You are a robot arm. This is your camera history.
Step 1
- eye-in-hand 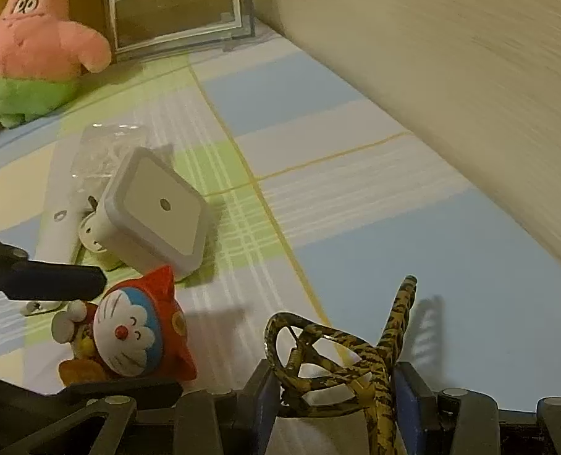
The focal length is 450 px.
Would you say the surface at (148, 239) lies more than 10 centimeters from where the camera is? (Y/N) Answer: Y
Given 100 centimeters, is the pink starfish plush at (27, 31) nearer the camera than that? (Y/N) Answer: Y
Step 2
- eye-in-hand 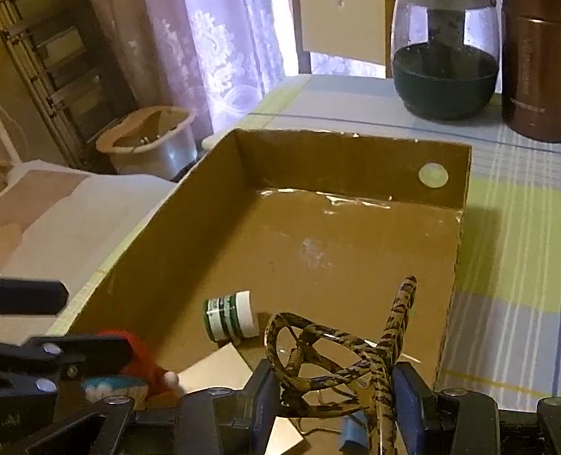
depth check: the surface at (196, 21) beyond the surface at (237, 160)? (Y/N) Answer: Y
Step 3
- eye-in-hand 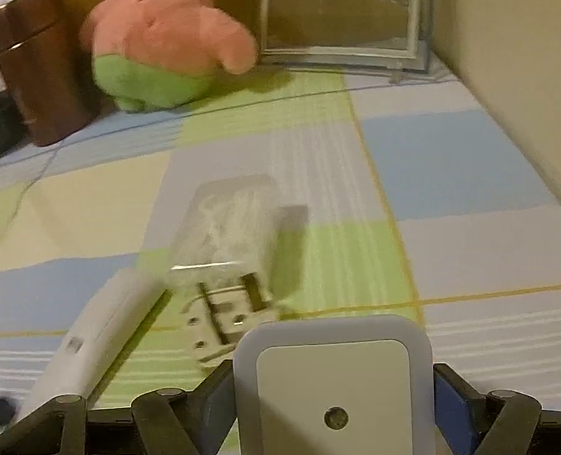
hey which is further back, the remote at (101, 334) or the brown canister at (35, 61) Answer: brown canister
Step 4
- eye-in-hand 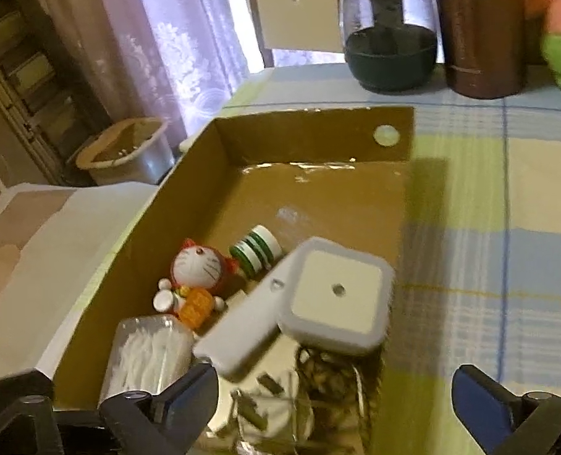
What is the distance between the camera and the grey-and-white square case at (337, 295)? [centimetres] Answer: 27
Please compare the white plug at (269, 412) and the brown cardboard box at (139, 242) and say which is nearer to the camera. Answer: white plug
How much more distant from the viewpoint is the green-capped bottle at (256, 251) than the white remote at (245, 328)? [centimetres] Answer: 5
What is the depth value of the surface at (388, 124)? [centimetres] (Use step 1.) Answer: 34
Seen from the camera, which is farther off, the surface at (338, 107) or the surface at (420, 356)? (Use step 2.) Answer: surface at (338, 107)
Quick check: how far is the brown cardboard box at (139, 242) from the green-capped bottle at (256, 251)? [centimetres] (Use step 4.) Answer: 10
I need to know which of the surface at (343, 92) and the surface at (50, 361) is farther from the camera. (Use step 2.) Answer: surface at (343, 92)
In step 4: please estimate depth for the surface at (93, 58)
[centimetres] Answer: 189
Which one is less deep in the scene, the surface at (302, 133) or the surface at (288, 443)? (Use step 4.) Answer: surface at (288, 443)
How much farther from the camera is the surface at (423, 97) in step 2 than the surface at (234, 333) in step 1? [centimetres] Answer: 26
